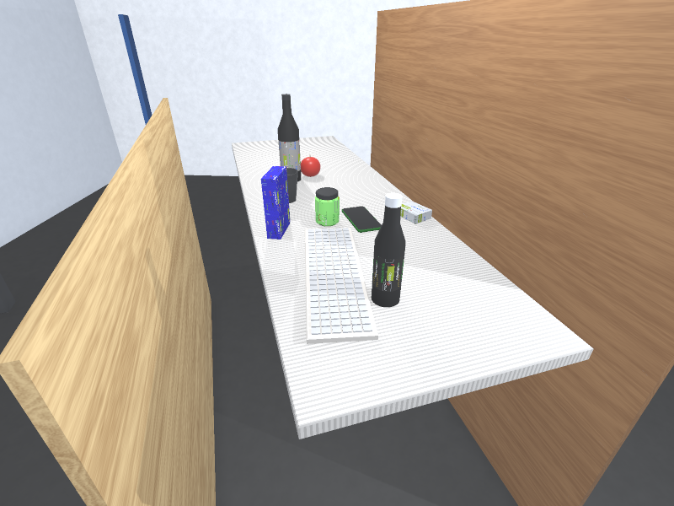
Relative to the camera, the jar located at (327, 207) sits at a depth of 1.046m.
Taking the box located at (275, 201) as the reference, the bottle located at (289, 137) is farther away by 0.354m.
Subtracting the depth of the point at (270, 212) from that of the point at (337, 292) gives -0.192m.
